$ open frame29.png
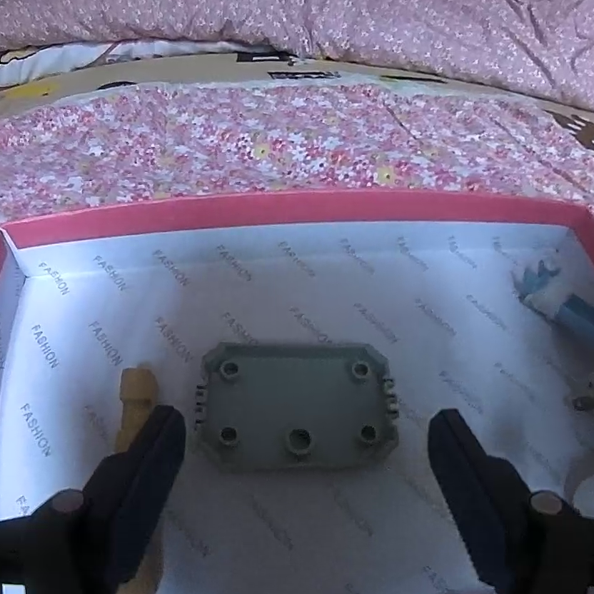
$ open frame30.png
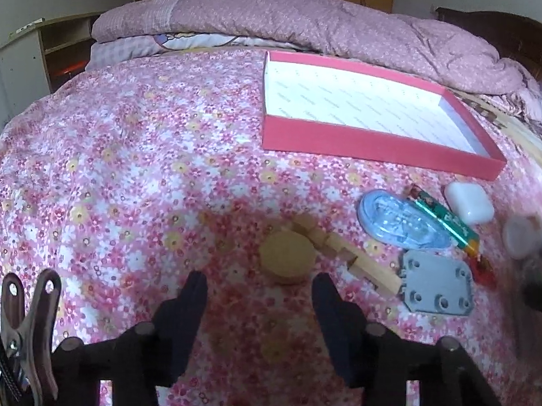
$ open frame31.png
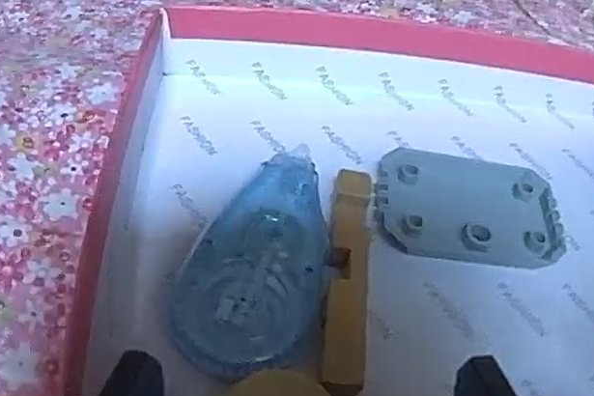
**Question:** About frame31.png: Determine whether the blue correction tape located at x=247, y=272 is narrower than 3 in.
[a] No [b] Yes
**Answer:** b

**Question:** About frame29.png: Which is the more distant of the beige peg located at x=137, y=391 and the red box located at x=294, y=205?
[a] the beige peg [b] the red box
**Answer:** b

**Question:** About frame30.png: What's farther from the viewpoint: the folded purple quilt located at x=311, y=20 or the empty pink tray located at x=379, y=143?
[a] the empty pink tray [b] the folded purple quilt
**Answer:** b

